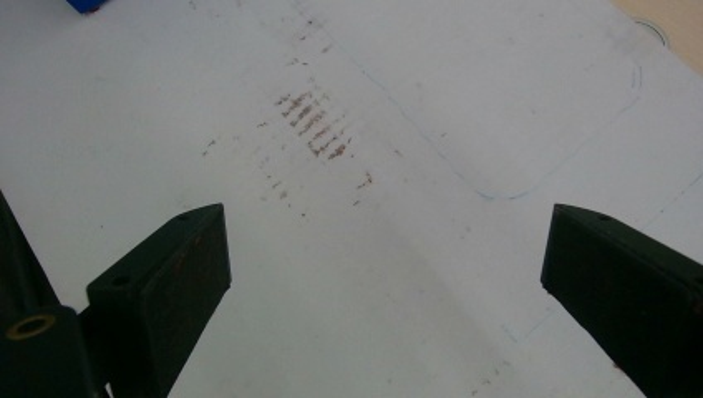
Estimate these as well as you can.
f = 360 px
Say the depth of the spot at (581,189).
roughly 27.2 centimeters
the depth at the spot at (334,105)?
roughly 30.0 centimeters
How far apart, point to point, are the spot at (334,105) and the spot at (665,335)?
roughly 26.7 centimeters
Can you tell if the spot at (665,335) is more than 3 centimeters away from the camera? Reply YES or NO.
YES
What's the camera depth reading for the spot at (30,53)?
roughly 33.1 centimeters
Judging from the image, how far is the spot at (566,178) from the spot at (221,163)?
roughly 27.2 centimeters
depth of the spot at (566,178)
roughly 27.5 centimeters
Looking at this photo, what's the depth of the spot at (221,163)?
roughly 29.4 centimeters
